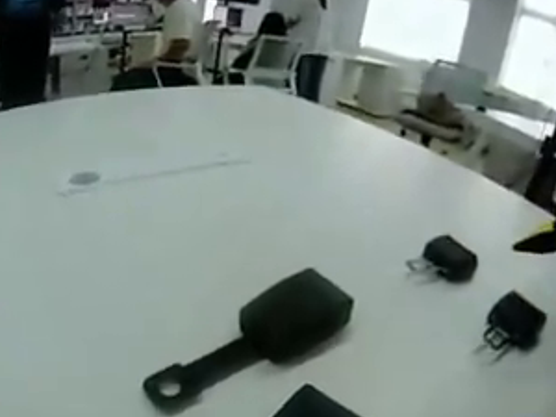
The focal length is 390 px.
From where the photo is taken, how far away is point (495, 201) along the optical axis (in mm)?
645

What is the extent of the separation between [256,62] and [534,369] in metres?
3.47

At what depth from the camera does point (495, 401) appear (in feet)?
0.77

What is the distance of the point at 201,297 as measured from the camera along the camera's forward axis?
12.08 inches

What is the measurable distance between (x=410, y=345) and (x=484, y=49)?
532.5cm

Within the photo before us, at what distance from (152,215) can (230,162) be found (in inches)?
8.04

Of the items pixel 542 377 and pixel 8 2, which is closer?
pixel 542 377

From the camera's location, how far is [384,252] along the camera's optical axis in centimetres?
41.1

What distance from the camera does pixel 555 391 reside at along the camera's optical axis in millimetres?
245

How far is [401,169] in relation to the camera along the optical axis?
0.69 meters

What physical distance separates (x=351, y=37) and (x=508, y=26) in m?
2.46

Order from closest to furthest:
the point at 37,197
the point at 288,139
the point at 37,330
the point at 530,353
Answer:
the point at 37,330, the point at 530,353, the point at 37,197, the point at 288,139

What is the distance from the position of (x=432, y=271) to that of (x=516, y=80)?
197.91 inches

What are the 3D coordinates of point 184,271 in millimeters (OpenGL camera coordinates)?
(-82, -54, -335)

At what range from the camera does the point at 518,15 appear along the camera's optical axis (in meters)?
3.99

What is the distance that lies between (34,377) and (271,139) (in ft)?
1.94

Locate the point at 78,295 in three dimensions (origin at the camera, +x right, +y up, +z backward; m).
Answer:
(-0.162, -0.065, -0.285)

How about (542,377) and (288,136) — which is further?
(288,136)

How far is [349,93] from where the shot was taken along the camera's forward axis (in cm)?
489.2

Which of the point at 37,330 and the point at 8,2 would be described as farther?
the point at 8,2

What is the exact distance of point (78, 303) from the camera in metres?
0.28

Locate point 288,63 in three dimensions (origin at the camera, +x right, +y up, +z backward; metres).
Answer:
(0.086, 1.377, -3.577)

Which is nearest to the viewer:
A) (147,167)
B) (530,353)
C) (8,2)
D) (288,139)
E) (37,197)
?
(530,353)
